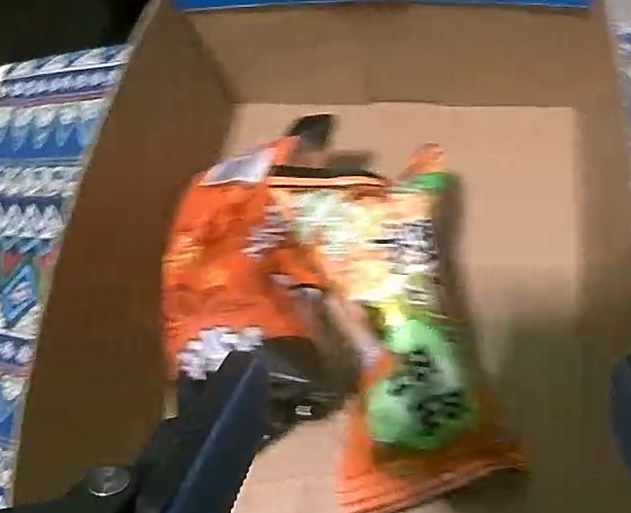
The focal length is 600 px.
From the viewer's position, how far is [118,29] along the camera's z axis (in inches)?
30.01

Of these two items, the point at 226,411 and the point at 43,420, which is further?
the point at 43,420

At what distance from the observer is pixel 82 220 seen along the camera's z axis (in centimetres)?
25.1

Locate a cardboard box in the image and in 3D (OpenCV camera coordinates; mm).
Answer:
[620,250], at (115, -1, 205)

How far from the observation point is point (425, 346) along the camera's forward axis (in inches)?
9.14

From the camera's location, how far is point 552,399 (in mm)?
270

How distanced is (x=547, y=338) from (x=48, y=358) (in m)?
0.23

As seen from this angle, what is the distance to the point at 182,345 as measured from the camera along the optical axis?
0.25 m

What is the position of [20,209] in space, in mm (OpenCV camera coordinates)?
(-221, -29, 404)

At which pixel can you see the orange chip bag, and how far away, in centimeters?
(222, 269), 27.0 centimeters

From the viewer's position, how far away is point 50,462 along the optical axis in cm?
22.6

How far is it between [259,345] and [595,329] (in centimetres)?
15.0

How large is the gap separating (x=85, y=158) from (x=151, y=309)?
88mm

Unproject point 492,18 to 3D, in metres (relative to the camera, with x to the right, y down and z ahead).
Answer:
(0.085, -0.118, 0.269)

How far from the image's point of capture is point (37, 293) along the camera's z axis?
378mm

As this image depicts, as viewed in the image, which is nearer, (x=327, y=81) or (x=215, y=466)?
(x=215, y=466)

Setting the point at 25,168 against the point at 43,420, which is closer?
the point at 43,420

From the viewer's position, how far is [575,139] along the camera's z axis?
1.034ft

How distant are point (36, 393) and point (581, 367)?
251 millimetres
